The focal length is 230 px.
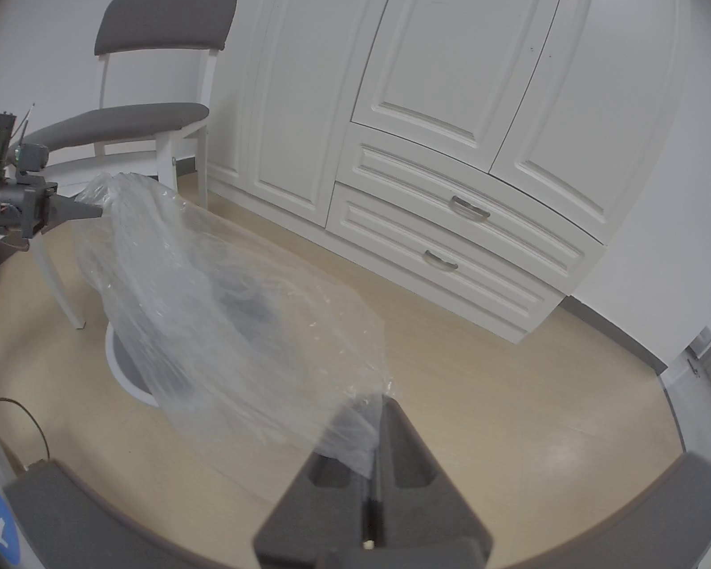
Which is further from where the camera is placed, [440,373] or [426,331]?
[426,331]

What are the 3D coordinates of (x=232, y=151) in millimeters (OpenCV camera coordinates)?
(-504, -531, 790)

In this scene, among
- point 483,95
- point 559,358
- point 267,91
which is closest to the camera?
point 483,95

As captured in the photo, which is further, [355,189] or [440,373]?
[355,189]

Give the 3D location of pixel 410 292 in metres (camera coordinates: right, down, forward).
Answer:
(0.190, 0.027, 0.786)

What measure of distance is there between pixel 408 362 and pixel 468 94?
678mm

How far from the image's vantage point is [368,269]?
81.9 cm

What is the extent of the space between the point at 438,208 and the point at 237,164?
79.3 centimetres

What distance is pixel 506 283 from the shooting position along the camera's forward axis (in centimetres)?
60.3

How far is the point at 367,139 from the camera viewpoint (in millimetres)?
566

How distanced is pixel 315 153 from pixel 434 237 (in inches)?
17.62

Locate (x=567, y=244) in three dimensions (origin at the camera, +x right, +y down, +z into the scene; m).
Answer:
(0.555, -0.103, 0.461)

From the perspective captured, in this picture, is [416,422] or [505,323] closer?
[416,422]

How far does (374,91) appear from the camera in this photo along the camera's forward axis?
0.493 metres

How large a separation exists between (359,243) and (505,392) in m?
0.646

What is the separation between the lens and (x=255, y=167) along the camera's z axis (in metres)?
0.784

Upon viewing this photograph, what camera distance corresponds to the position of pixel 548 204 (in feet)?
1.467

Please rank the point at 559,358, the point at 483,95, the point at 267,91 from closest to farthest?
the point at 483,95 → the point at 267,91 → the point at 559,358

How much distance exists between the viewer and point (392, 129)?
0.529 m

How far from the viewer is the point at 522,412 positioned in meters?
0.502

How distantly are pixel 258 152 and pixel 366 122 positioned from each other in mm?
437

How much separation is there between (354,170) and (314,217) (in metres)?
0.232

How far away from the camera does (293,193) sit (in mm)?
777
